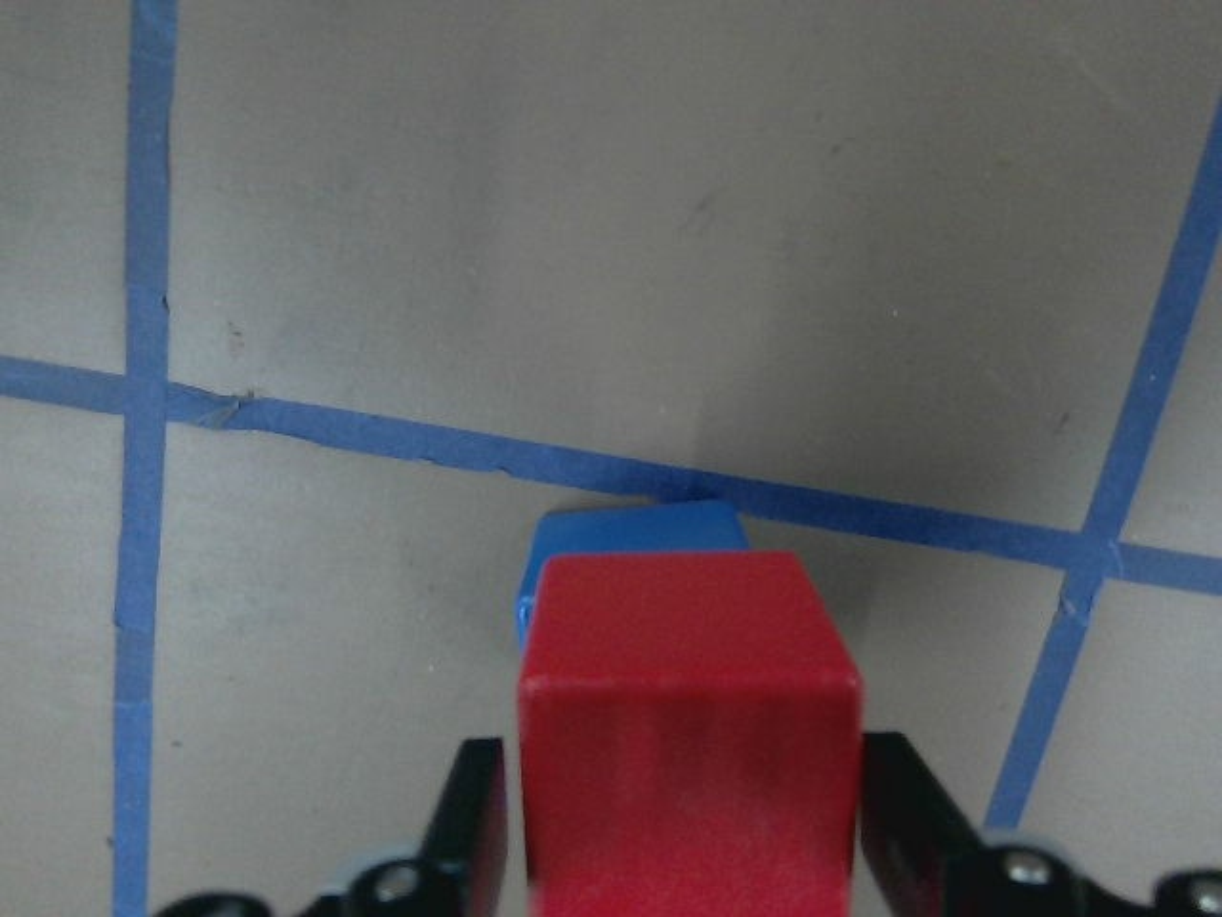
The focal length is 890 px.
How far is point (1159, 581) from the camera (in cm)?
22.5
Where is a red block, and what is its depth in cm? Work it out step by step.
Location: (690, 686)
Edge pixels: (522, 734), (860, 734)
Size in the image = 860 − 522 = 338 px
Actual size ≈ 4.8 cm
Depth = focal length × actual size / size in the image = 890 × 4.8 / 338 = 12.6 cm
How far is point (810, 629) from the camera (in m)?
0.136
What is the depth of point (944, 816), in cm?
12.3
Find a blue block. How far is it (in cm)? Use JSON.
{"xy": [707, 524], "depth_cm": 20.4}
